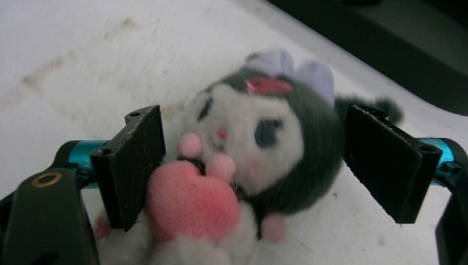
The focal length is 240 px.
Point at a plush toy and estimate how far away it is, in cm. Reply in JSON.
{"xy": [265, 117], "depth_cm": 8.4}
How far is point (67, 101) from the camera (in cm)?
13.1
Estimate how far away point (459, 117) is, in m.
0.18
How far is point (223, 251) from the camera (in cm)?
6.4
